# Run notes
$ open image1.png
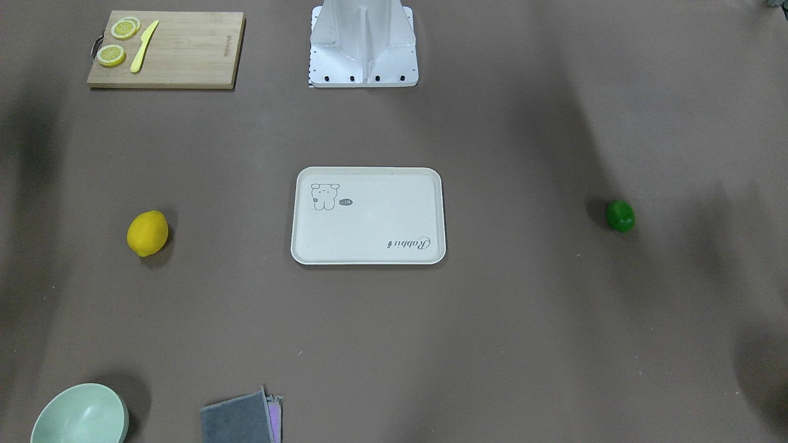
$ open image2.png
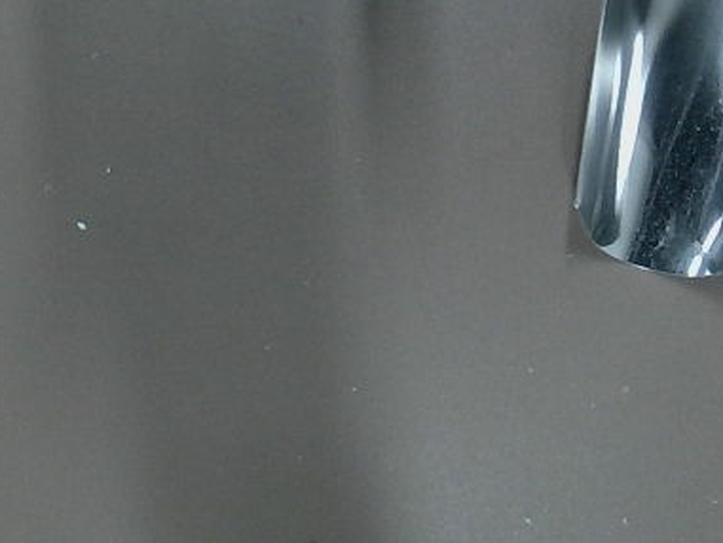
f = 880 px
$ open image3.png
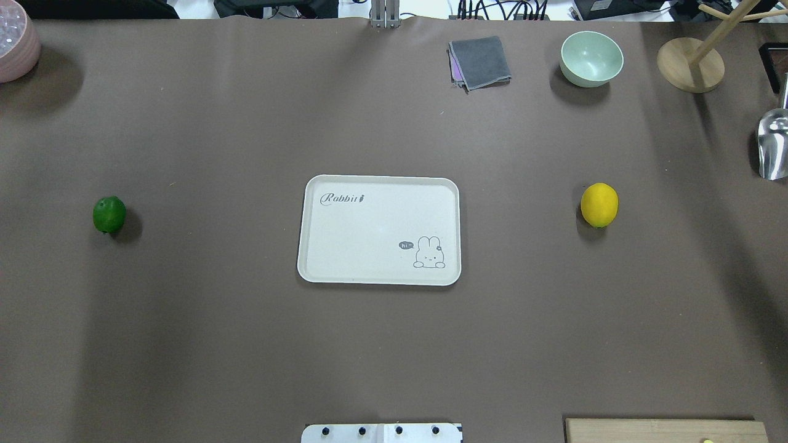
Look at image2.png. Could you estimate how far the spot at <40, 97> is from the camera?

13.1 in

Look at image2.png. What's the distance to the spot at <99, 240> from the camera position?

13.1 in

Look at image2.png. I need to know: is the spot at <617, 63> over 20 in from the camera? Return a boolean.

false

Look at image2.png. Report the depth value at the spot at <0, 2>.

13.1 in

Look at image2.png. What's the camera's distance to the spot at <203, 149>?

12.9 in

